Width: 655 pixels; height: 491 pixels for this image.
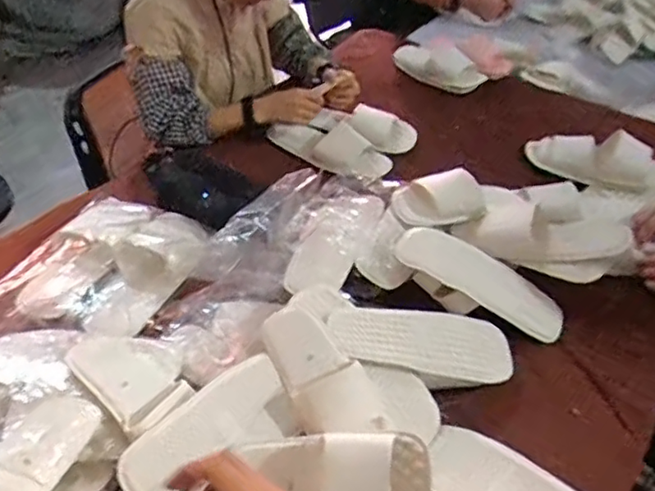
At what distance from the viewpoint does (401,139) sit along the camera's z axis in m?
1.26

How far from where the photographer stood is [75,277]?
86.0 cm

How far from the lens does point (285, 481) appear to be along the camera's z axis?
2.211 ft

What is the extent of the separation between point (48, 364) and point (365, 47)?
1492mm

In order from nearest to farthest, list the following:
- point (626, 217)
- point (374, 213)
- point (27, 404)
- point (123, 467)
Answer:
point (123, 467), point (27, 404), point (374, 213), point (626, 217)

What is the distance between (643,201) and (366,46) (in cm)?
104.9

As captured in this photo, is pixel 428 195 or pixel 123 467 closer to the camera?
pixel 123 467

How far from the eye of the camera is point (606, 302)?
38.07 inches

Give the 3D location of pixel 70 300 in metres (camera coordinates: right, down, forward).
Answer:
(-0.350, 0.074, 0.832)

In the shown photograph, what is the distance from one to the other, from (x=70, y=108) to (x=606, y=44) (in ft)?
5.46

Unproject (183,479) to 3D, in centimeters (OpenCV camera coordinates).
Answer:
(-11.6, 18.9, 49.2)

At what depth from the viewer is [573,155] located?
125.2cm

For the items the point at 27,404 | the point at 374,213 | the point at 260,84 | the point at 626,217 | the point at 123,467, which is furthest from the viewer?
the point at 260,84

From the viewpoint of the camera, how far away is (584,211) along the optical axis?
1202 mm

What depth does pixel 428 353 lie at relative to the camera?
0.82 m

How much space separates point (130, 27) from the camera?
1299 millimetres

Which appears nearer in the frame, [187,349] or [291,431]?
[291,431]

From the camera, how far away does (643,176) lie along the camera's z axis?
1266mm

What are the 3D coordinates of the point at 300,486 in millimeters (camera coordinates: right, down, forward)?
(-29, 264, 670)

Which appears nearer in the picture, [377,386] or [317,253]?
[377,386]

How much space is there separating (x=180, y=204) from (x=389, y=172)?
40.3 cm

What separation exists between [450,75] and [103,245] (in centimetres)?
90.8

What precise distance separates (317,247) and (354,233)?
0.203 ft
